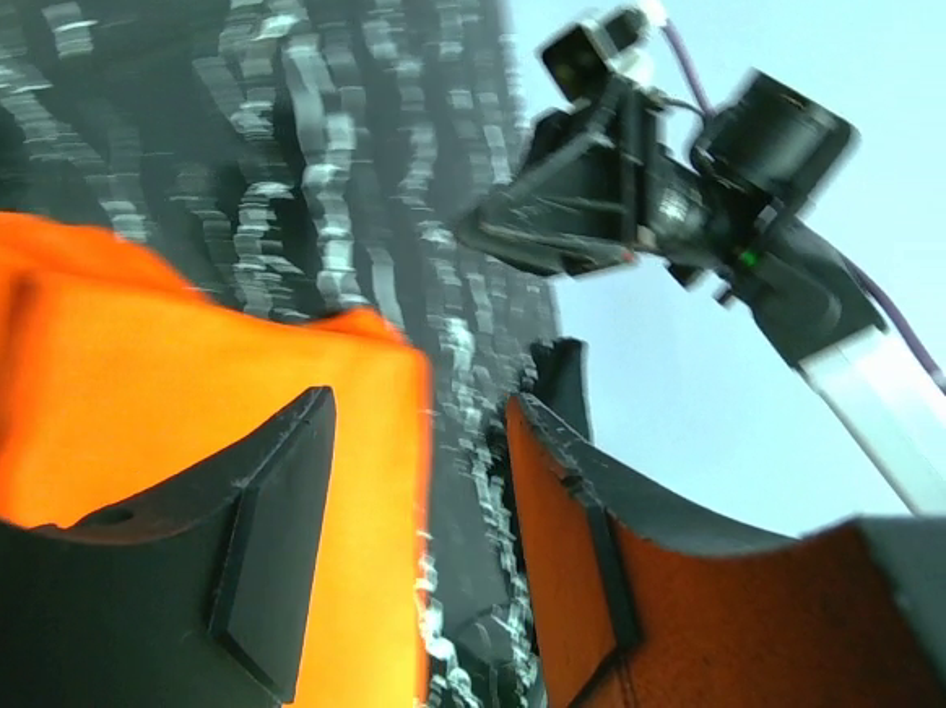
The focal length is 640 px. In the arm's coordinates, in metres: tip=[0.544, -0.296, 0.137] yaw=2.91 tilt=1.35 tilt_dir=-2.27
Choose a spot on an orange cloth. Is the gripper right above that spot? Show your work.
Orange cloth: pixel (73, 374)
Going straight down, the gripper lands at: (132, 412)
Error right in the image ≈ -0.020 m
Error up in the image ≈ 0.010 m
Image right, in the arm's axes = (cos(yaw), sin(yaw)) = (cos(2.91), sin(2.91)) = (-0.973, 0.230)
Image up, in the arm's axes = (-sin(yaw), cos(yaw)) = (-0.230, -0.973)
Move = error right × image right + error up × image up = -0.020 × (-0.973, 0.230) + 0.010 × (-0.230, -0.973) = (0.017, -0.014) m
New position = tip + move = (0.544, -0.296) + (0.017, -0.014) = (0.561, -0.310) m
Distance to move = √(0.017² + (-0.014)²) = 0.022 m
Lined up (within 0.02 m)? 0.022 ≥ 0.02, so no
